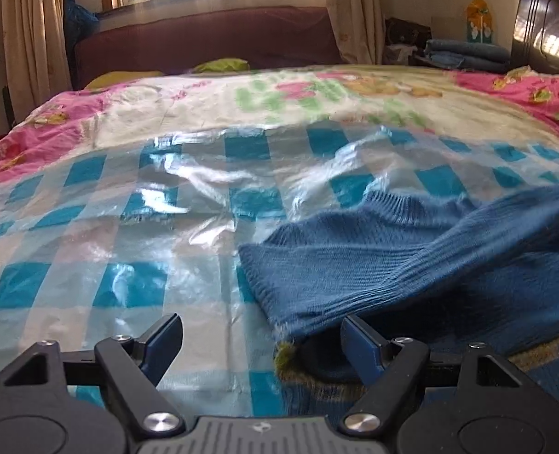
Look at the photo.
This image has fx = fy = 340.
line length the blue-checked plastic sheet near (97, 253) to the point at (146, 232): 0.050m
